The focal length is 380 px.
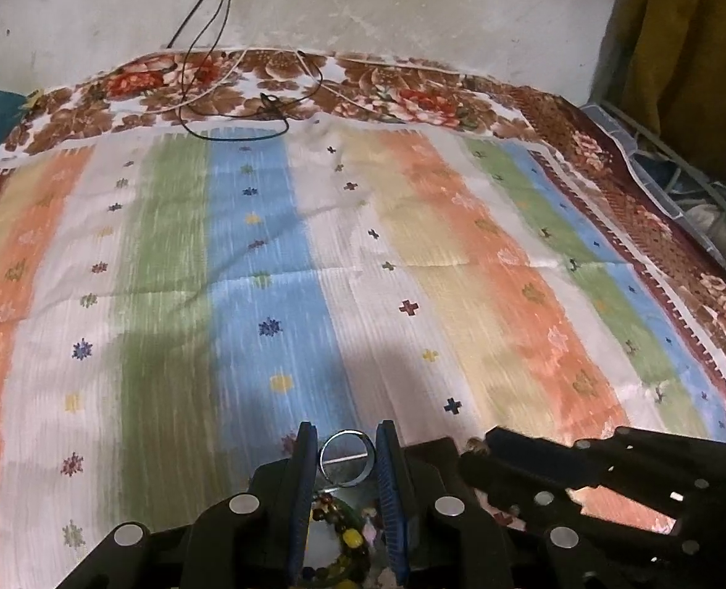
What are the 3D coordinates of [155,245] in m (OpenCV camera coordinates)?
(-0.237, -0.063, 0.392)

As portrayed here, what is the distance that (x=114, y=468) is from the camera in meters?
0.22

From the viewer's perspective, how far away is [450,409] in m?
0.32

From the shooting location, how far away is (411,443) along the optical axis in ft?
0.97

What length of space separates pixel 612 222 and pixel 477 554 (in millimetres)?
907

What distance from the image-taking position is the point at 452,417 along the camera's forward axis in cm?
31.7

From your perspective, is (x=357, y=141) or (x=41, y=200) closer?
(x=41, y=200)

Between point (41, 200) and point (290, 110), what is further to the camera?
point (290, 110)

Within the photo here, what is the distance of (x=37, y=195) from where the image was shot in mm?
417

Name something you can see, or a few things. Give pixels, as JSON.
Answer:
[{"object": "silver ring", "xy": [347, 457]}]

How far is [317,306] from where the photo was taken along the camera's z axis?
375 millimetres

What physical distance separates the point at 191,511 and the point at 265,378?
0.13 m

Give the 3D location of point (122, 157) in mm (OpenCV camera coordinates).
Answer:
(-387, -240, 506)

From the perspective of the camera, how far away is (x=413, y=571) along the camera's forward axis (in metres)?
0.06

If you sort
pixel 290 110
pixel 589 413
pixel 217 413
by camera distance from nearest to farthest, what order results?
1. pixel 217 413
2. pixel 589 413
3. pixel 290 110

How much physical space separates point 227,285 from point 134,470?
8.07 inches

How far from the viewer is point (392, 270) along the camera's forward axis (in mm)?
429

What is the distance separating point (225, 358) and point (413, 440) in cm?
17.9
